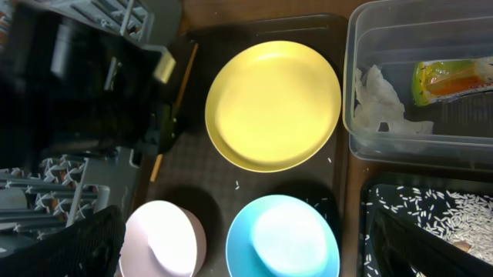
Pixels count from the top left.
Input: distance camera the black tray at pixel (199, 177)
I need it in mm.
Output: approximately 364 mm
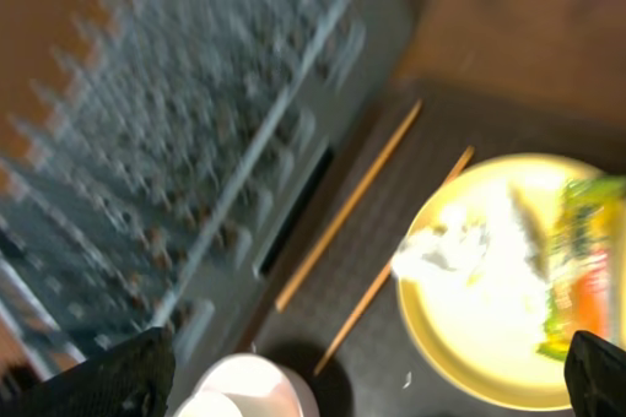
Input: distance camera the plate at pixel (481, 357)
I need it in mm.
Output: approximately 304 mm
